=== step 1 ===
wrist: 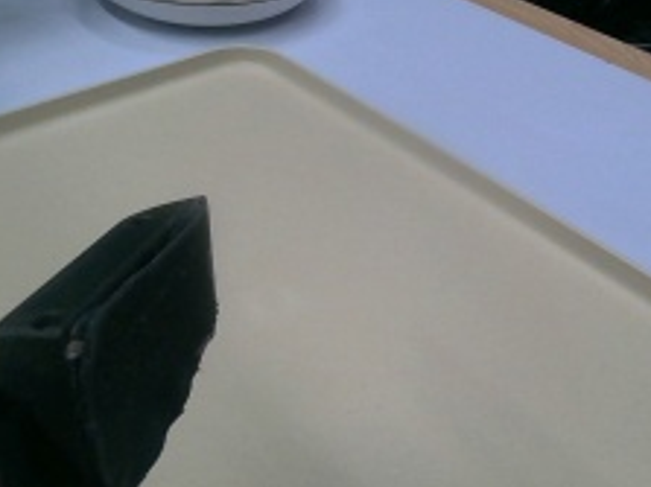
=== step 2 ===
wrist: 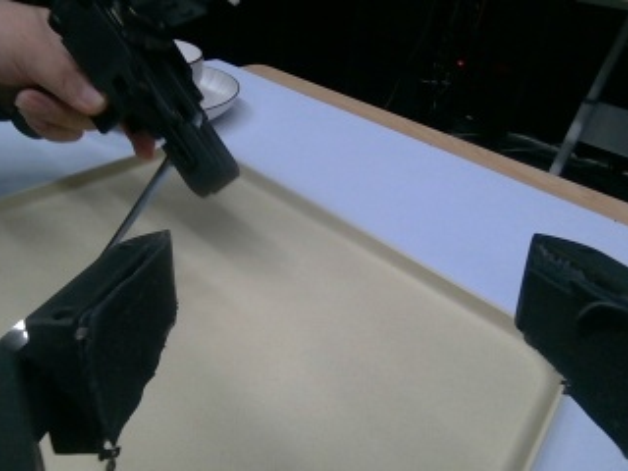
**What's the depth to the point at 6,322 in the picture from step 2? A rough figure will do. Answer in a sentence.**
It's about 24 centimetres away.

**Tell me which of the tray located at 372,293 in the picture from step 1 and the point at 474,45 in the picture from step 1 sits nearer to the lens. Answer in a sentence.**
The tray located at 372,293 in the picture from step 1 is closer to the camera.

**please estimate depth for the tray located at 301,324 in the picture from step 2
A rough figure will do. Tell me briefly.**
Estimated at 27 centimetres.

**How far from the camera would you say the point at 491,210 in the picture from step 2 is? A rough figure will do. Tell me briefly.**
Depth: 41 centimetres.

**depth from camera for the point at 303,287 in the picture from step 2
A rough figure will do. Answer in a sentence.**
I'd say 29 centimetres.

